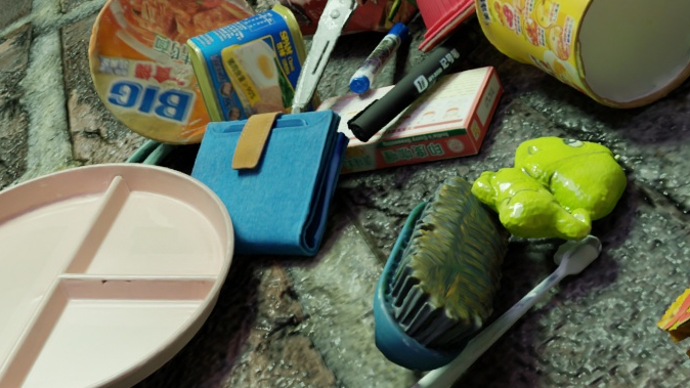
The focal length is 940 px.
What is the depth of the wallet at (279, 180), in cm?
67.8
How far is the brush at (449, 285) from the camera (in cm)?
50.3
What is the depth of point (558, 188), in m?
0.520
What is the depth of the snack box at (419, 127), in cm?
70.5
